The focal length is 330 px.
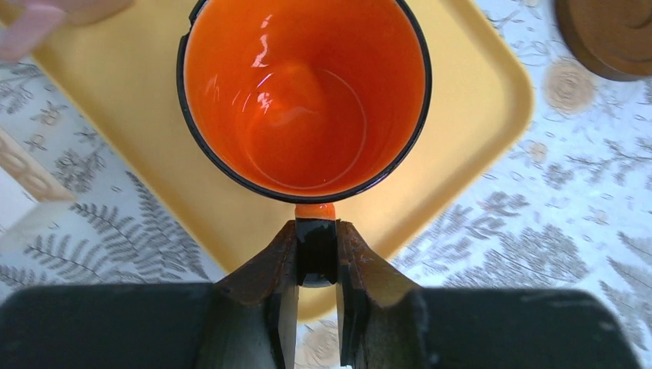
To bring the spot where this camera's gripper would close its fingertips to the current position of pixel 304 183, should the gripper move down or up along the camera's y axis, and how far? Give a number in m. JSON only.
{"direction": "up", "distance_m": 0.021}

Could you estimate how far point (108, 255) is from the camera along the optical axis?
0.190m

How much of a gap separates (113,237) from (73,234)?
0.072 ft

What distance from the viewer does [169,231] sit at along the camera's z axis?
0.195 meters

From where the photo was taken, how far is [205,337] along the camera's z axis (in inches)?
1.24

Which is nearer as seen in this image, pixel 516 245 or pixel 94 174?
pixel 94 174

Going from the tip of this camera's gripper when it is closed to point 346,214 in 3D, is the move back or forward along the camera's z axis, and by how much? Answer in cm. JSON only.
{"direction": "forward", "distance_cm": 5.6}

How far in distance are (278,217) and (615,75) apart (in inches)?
9.84

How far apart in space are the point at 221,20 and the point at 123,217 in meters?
0.134

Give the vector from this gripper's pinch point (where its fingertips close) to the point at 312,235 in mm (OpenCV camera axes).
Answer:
(-3, -1, -29)

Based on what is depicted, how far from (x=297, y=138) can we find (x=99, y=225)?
0.415ft

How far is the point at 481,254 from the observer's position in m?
0.219

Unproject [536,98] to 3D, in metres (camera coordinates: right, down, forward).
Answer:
(0.144, -0.062, 0.225)

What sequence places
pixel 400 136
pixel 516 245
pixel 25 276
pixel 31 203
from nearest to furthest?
pixel 400 136, pixel 31 203, pixel 25 276, pixel 516 245

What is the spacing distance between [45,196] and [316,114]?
5.68 inches

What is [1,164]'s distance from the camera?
0.158 m

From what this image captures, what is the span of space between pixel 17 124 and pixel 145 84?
74 millimetres

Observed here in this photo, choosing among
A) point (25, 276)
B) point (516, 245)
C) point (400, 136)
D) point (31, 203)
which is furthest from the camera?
point (516, 245)

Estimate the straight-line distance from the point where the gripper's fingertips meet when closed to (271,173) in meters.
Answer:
0.045

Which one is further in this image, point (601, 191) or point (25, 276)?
point (601, 191)

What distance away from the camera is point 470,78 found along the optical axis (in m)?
0.216

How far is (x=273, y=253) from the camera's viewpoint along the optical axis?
0.099 metres

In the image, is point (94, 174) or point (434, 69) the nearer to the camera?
point (94, 174)

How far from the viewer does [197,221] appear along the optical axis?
19.3 cm

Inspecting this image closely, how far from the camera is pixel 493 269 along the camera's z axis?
22.0 cm

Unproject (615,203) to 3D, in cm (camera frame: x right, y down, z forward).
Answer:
(20.5, 1.1, 23.2)

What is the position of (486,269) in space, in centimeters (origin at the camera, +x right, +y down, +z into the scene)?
(10.6, 5.4, 21.9)
